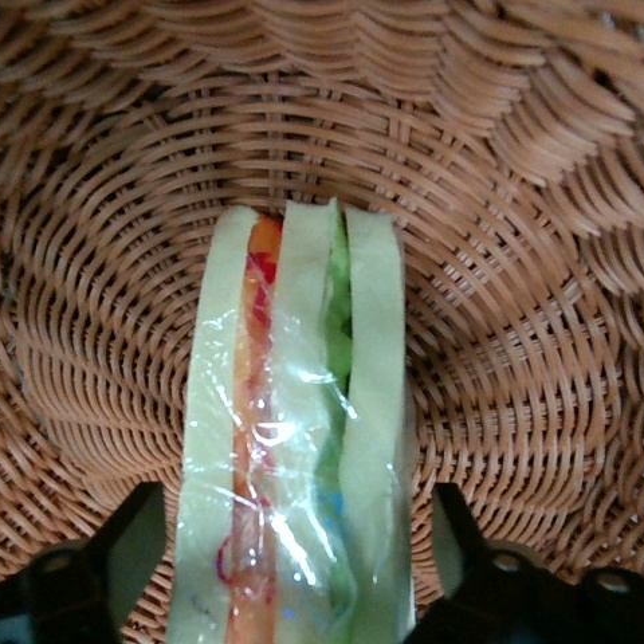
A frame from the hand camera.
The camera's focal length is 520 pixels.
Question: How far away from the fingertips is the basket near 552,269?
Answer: 101 mm.

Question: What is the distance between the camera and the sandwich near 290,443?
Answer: 113 mm.

